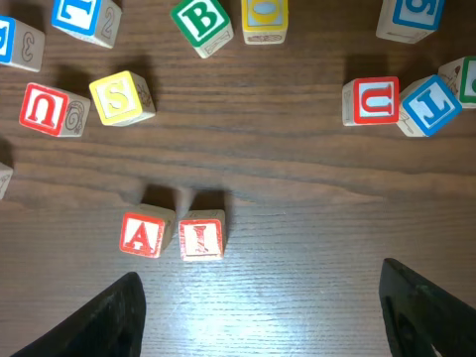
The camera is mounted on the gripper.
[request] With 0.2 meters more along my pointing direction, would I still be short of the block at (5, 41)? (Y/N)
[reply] N
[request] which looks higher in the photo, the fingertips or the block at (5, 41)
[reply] the block at (5, 41)
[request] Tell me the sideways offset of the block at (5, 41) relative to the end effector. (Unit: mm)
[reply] 167 millimeters to the left
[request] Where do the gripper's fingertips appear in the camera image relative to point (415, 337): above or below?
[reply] above
